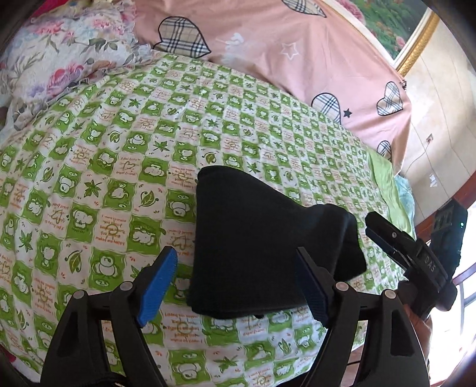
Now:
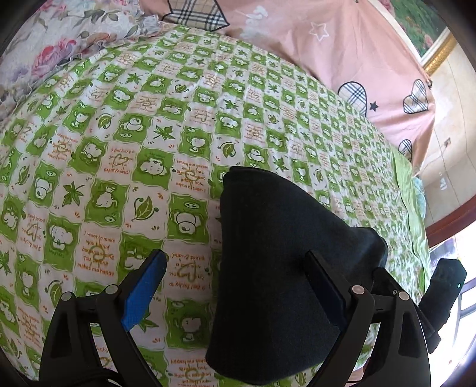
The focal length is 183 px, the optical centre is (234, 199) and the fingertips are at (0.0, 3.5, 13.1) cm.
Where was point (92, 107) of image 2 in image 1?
[103, 126]
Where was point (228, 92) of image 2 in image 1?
[210, 113]
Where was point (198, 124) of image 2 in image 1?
[186, 139]
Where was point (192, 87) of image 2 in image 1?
[180, 110]
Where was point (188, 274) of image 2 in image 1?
[180, 244]
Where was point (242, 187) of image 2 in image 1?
[210, 180]
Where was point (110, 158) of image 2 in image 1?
[120, 164]
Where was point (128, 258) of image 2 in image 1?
[136, 232]
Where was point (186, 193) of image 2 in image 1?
[179, 189]
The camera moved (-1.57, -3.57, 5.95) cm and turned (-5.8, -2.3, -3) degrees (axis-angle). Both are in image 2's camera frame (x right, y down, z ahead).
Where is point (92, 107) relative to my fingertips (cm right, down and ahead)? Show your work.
In image 1: (103, 126)
Lens distortion: too large to triangulate
Depth ≈ 15.7 cm
Right of the camera ≈ -17.8 cm
Down from the camera ≈ -11.6 cm
From the fingertips = (right, down, depth) − fingertips = (-17.8, -11.6, 15.7) − (0.0, 3.5, 13.1) = (-17.8, -15.1, 2.6) cm
Between the fingers? no
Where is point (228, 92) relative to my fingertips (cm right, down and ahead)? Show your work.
In image 1: (210, 113)
Lens distortion: too large to triangulate
Depth ≈ 26.7 cm
Right of the camera ≈ -0.9 cm
Down from the camera ≈ -17.8 cm
From the fingertips = (right, down, depth) − fingertips = (-0.9, -17.8, 26.7) − (0.0, 3.5, 13.1) = (-0.9, -21.3, 13.6) cm
Between the fingers? no
